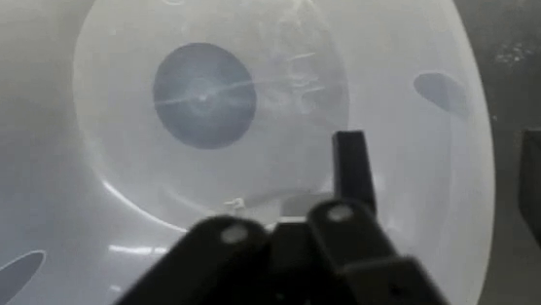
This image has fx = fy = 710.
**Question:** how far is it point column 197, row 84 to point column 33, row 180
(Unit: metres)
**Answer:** 0.064m

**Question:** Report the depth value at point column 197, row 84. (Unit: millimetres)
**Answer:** 234mm

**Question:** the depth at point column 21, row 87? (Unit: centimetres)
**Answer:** 23.8cm

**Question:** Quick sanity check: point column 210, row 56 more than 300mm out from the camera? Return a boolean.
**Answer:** False

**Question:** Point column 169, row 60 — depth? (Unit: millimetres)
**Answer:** 234mm

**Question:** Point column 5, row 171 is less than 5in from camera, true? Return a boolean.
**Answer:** False

